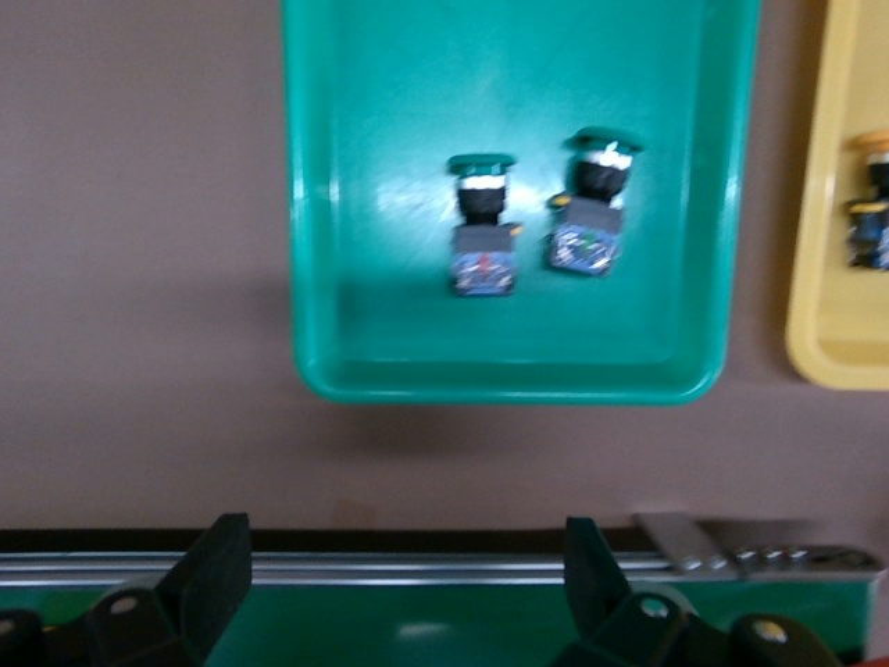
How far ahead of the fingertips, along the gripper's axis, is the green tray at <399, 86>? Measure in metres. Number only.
0.17
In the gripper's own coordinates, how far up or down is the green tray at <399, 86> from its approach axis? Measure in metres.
0.19 up
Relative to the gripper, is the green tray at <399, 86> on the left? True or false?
true
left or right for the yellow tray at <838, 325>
right
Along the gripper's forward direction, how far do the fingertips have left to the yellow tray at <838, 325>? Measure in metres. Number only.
0.17
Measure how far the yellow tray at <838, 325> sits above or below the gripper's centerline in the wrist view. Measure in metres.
0.05 up
